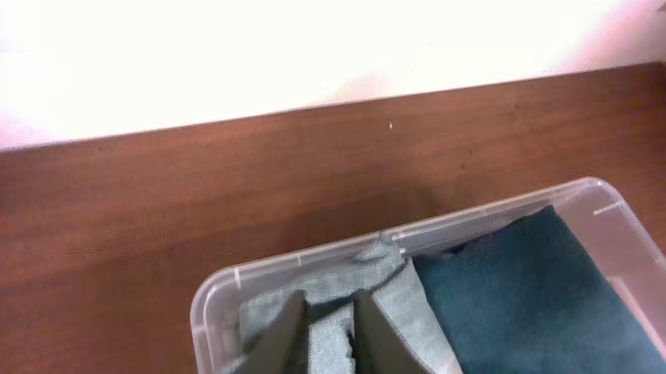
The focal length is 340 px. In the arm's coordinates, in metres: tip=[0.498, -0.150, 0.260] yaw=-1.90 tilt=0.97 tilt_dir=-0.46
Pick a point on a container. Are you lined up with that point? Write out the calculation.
Container: pixel (590, 206)
Spot straight below the gripper: (281, 351)
Offset right in the picture ≈ 0.291 m
Offset up in the picture ≈ 0.130 m
Picture right, in the arm's axes = (cos(yaw), sin(yaw)) = (cos(-1.90), sin(-1.90)) = (-0.323, -0.946)
Picture up, in the arm's axes = (-sin(yaw), cos(yaw)) = (0.946, -0.323)
Move = offset right × picture right + offset up × picture up = 0.291 × (-0.323, -0.946) + 0.130 × (0.946, -0.323) = (0.029, -0.317) m
New position = tip + move = (0.498, -0.150) + (0.029, -0.317) = (0.527, -0.467) m
Length of the move = √(0.029² + (-0.317)²) = 0.318 m
Lined up (within 0.02 m)? 0.318 ≥ 0.02, so no
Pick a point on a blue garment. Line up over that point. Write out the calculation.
Blue garment: pixel (535, 317)
Spot straight below the gripper: (281, 351)
Offset right in the picture ≈ 0.186 m
Offset up in the picture ≈ 0.020 m
Picture right, in the arm's axes = (cos(yaw), sin(yaw)) = (cos(-1.90), sin(-1.90)) = (-0.323, -0.946)
Picture up, in the arm's axes = (-sin(yaw), cos(yaw)) = (0.946, -0.323)
Move = offset right × picture right + offset up × picture up = 0.186 × (-0.323, -0.946) + 0.020 × (0.946, -0.323) = (-0.041, -0.182) m
New position = tip + move = (0.498, -0.150) + (-0.041, -0.182) = (0.457, -0.332) m
Length of the move = √((-0.041)² + (-0.182)²) = 0.187 m
Lined up already (within 0.02 m)? 0.187 ≥ 0.02, so no
